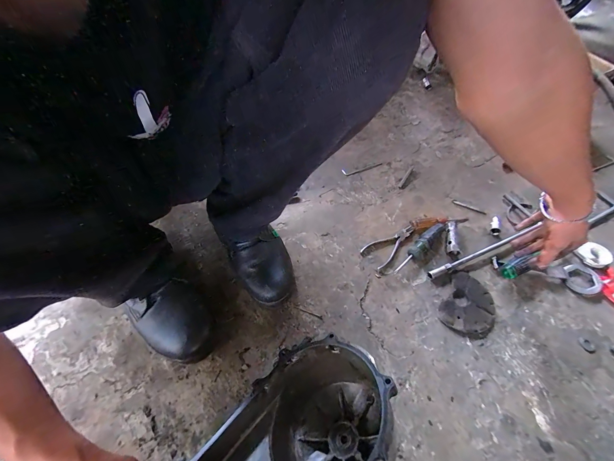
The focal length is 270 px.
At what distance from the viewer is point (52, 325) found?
44.3 centimetres

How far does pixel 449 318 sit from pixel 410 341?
8.5 centimetres

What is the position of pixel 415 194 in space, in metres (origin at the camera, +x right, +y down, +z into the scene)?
(0.254, -0.085, 0.631)

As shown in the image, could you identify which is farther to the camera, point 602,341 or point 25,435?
point 602,341

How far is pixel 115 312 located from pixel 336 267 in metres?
0.396

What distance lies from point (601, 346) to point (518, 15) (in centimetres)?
57.1

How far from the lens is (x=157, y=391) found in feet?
1.325

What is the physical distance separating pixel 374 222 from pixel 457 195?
0.713 feet

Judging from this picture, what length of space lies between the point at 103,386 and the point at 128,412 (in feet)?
0.186

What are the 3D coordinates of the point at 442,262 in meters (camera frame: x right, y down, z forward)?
(0.267, 0.063, 0.529)

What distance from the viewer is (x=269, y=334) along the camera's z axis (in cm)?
45.3

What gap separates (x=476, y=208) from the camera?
1.989 ft

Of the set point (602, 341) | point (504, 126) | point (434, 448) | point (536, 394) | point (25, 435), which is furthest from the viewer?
point (602, 341)

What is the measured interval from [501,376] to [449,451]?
0.147 metres

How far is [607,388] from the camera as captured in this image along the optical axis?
42.6 centimetres

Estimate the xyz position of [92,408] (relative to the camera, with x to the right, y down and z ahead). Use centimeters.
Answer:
(-30.9, 25.7, 38.9)

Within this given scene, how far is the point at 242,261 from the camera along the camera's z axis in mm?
462

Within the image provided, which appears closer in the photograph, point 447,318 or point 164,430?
point 164,430

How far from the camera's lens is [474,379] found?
0.430 metres

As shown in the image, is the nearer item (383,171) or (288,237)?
(288,237)

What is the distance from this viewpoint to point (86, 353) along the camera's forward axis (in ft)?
1.402

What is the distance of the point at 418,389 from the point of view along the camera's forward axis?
1.368ft

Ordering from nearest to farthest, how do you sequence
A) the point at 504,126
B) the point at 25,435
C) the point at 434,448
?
the point at 25,435, the point at 504,126, the point at 434,448
